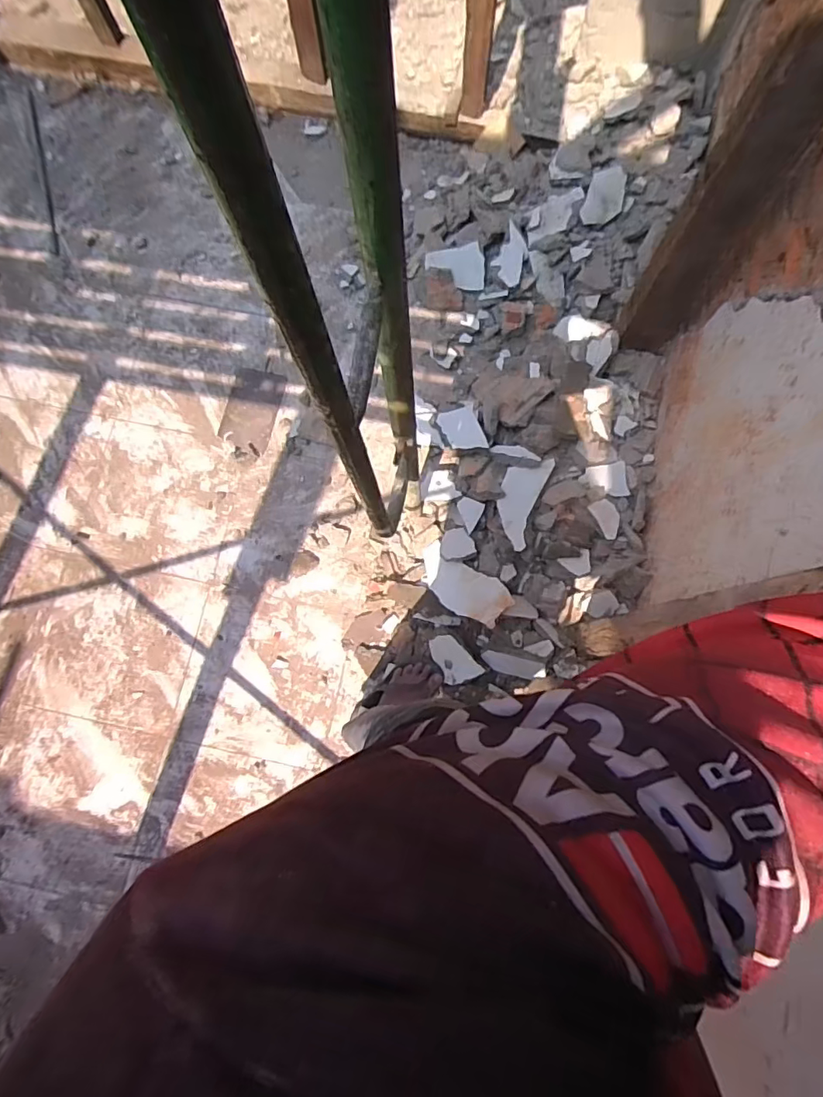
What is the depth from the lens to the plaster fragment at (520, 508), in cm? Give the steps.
Edge pixels: (548, 459), (515, 551)
True size across the line of sight ≈ 24.4 cm
Size in pixels = sqrt((548 - 515)^2 + (551 - 459)^2) = 98 px
Focal length ≈ 530 px
Depth = focal length * true size / size in pixels = 530 * 24.4 / 98 = 132.0 cm
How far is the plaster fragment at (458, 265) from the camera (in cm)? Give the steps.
Edge pixels: (424, 267), (485, 267)
True size across the line of sight ≈ 17.3 cm
Size in pixels = 485 - 424 = 61 px
Depth = focal length * true size / size in pixels = 530 * 17.3 / 61 = 150.3 cm
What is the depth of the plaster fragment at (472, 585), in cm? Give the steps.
Edge pixels: (423, 551), (512, 604)
True size across the line of sight ≈ 25.6 cm
Size in pixels = sqrt((512 - 423)^2 + (604 - 551)^2) = 104 px
Depth = focal length * true size / size in pixels = 530 * 25.6 / 104 = 130.5 cm
